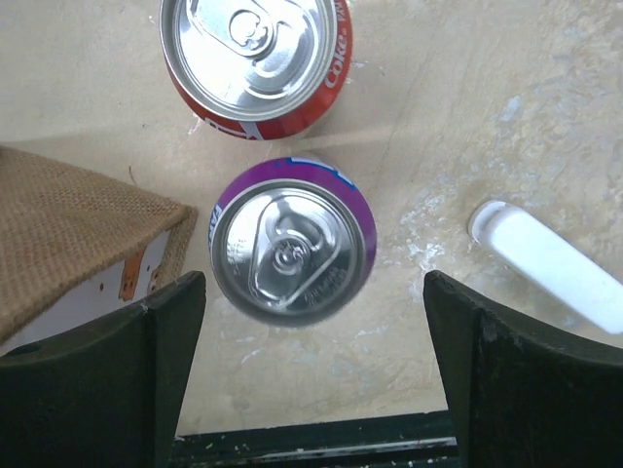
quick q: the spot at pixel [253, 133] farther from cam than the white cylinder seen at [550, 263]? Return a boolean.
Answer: False
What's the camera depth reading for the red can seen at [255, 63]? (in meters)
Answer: 0.117
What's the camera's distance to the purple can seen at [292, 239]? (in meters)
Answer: 0.133
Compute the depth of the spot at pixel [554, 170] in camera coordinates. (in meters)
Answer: 0.236
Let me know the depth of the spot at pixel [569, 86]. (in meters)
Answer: 0.224
